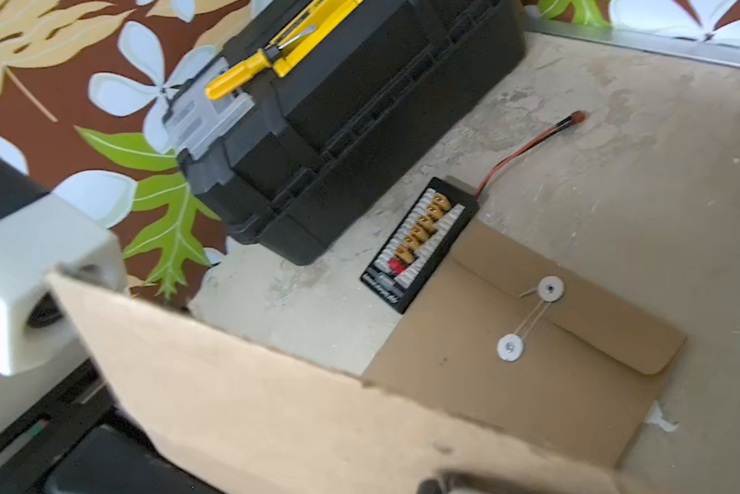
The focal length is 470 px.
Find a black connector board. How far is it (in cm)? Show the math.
Pixel: (397, 274)
Opposite edges: (381, 296), (458, 189)
Size in the image = √((458 - 381)² + (296 - 189)²) = 132 px
True size ≈ 13.9 cm
Distance from the camera = focal length × true size / size in the image = 470 × 13.9 / 132 = 49.5 cm
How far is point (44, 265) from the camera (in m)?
0.112
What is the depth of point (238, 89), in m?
0.494
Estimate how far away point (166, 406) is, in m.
0.125
